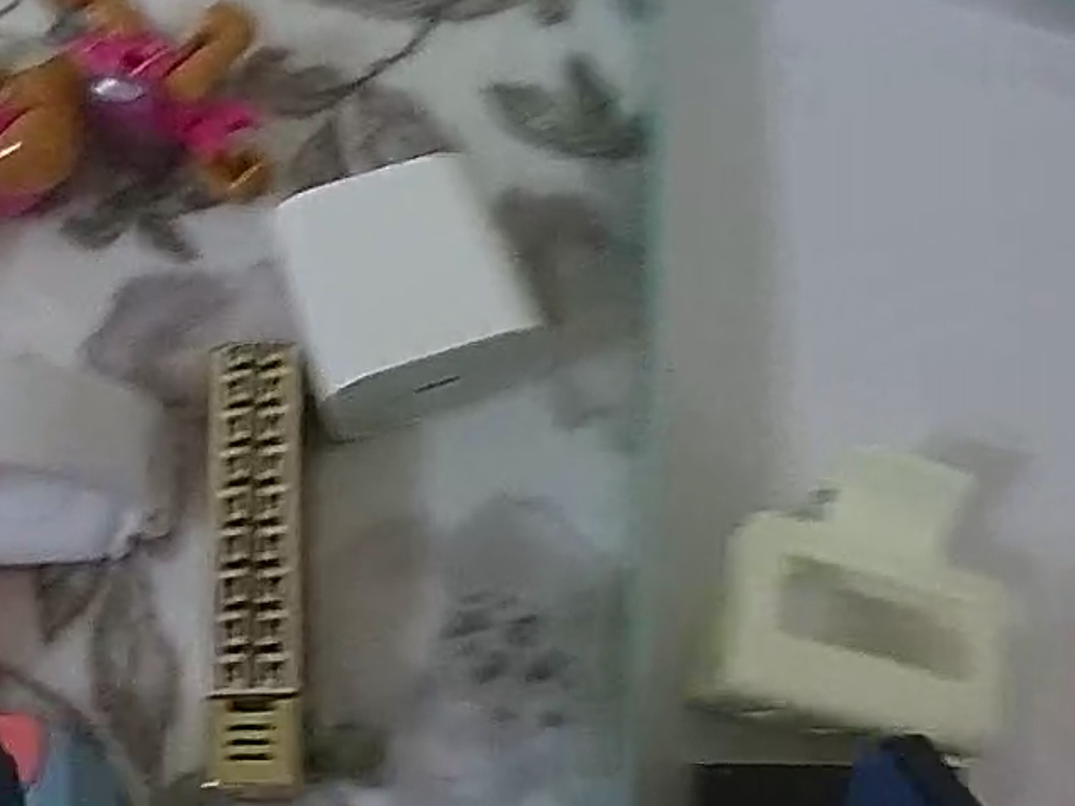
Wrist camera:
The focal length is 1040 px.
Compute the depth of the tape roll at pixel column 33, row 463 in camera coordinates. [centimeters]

It's 16.0 centimeters away.

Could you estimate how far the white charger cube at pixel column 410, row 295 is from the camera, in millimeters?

The camera is 187 millimeters from the white charger cube at pixel column 410, row 295.

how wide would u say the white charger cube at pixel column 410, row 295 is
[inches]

About 1.6 inches across.

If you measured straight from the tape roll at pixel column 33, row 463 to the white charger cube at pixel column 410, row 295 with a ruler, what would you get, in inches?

approx 2.9 inches

